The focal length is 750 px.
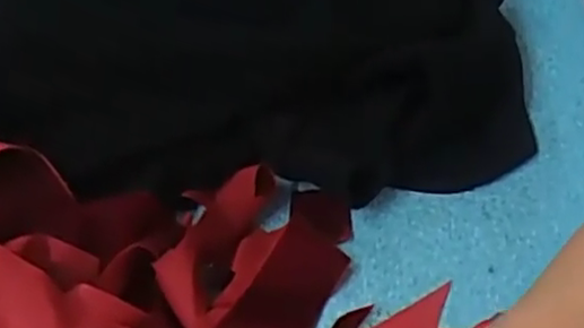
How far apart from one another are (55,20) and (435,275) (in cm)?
23.8

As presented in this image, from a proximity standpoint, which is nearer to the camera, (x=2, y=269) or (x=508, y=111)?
(x=2, y=269)

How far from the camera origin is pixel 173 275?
0.36 metres

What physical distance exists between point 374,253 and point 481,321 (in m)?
0.07

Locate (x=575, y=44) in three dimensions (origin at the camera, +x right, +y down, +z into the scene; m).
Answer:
(0.185, -0.078, 0.465)

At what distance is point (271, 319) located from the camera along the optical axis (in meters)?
0.35

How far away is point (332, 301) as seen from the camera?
38.6 cm

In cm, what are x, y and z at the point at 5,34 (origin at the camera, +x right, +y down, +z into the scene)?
(-14.6, -6.8, 40.8)

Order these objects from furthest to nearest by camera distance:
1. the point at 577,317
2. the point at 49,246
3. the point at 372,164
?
the point at 372,164 → the point at 49,246 → the point at 577,317

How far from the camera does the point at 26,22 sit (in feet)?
1.33

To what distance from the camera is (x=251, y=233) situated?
15.90 inches

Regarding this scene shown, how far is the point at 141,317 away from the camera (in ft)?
1.11

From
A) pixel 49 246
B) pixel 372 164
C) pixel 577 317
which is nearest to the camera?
pixel 577 317

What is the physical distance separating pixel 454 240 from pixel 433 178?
36 mm

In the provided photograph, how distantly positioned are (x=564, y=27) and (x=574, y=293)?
0.796ft

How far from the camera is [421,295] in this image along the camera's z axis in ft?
1.23

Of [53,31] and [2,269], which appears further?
[53,31]

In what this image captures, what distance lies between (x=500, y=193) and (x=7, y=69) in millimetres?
271

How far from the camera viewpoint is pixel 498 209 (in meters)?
0.40

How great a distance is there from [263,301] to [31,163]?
13.5 cm

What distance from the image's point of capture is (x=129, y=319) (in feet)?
1.09

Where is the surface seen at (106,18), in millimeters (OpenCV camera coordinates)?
(-95, -76, 401)

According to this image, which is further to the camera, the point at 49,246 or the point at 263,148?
the point at 263,148
